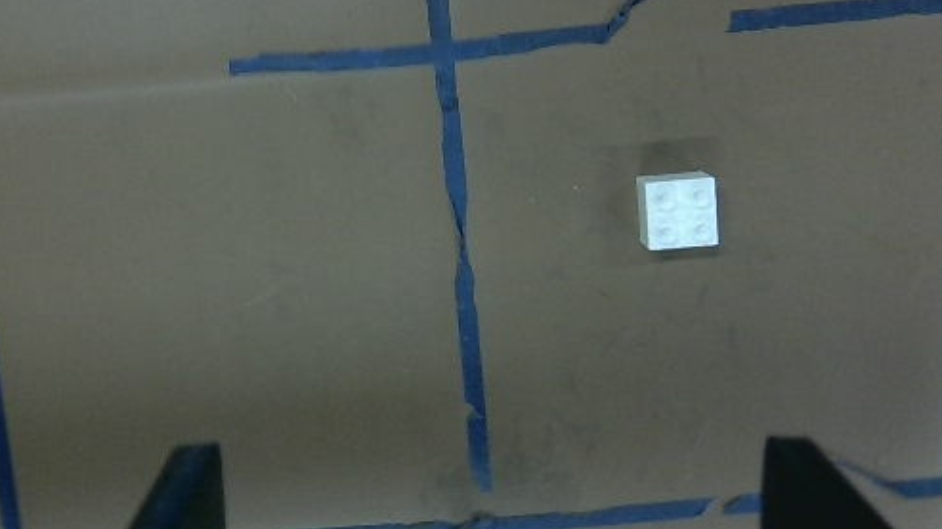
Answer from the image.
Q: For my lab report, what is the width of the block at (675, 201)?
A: 0.034 m
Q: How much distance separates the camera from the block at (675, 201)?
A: 0.405 m
